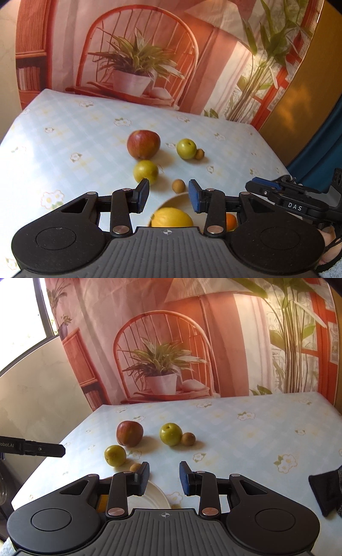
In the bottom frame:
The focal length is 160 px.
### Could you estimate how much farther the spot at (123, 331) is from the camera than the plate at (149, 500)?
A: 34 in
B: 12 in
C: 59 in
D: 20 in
B: 12 in

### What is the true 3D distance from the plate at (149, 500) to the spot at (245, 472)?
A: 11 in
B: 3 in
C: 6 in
C: 6 in

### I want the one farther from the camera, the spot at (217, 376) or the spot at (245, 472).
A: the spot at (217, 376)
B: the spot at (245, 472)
A: the spot at (217, 376)

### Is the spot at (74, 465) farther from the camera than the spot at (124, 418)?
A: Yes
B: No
B: No

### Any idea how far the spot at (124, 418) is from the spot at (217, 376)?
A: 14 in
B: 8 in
A: 14 in

